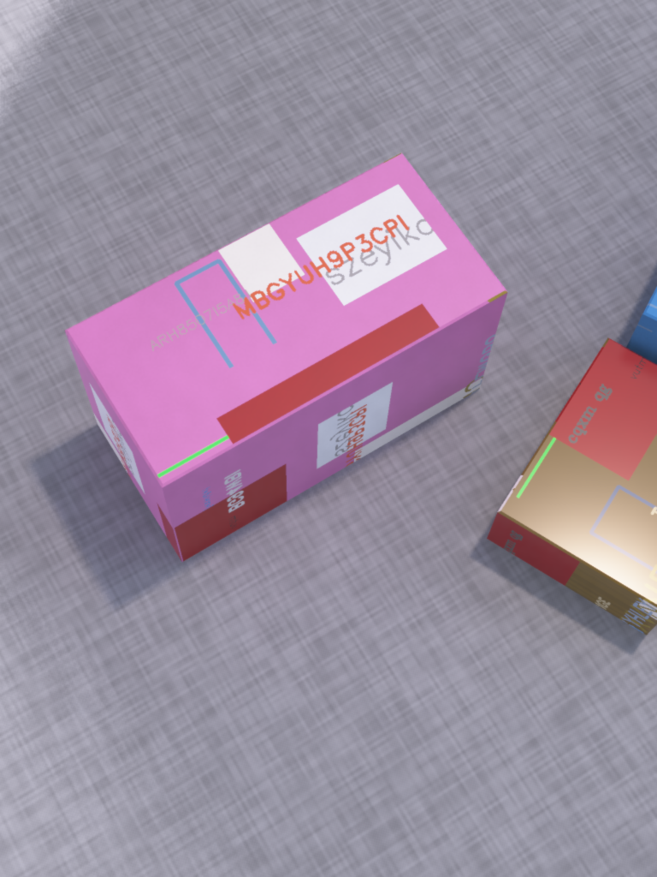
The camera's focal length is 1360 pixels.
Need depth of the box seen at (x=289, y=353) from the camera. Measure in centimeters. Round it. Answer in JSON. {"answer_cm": 45}
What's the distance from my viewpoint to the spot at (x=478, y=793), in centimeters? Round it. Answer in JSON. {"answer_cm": 47}
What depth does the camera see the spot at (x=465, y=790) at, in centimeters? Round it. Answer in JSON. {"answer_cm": 47}
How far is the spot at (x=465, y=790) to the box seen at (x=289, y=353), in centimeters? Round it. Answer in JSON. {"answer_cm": 16}
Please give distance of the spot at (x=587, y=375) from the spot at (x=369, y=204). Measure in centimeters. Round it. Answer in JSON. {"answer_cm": 10}
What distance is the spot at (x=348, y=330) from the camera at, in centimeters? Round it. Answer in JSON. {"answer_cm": 45}
